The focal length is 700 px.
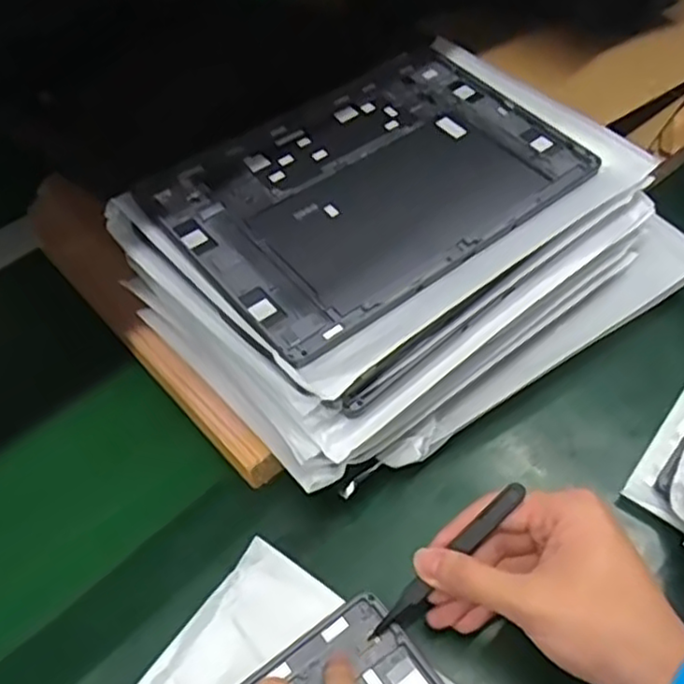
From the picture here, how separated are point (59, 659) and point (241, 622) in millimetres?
101

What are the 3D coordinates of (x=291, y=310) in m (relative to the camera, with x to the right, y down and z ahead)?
(-0.028, -0.017, 0.379)

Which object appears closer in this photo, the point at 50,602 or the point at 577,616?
the point at 577,616

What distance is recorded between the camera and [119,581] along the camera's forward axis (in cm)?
41.2

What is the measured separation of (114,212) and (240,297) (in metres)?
0.104

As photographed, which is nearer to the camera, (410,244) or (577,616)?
(577,616)

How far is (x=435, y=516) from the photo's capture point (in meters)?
0.417

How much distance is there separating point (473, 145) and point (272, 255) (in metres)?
0.169

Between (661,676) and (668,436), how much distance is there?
18.0cm

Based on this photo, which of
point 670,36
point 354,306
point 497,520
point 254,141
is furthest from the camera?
point 670,36

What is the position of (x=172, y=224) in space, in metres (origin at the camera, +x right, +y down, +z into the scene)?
(-0.100, -0.069, 0.411)

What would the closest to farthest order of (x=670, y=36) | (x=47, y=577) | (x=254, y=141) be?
(x=47, y=577) → (x=254, y=141) → (x=670, y=36)

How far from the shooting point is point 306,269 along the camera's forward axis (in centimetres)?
39.5

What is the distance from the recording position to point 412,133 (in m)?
0.474

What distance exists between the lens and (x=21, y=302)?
0.790 m

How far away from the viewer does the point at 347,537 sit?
409 millimetres

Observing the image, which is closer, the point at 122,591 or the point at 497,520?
the point at 497,520

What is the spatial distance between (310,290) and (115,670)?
227mm

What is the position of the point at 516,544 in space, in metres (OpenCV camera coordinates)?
(0.088, 0.103, 0.354)

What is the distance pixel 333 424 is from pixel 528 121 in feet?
0.869

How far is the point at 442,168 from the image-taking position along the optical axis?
0.457 meters

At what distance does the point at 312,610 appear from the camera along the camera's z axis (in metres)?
0.378

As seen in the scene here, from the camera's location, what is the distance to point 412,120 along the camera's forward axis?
0.482 metres
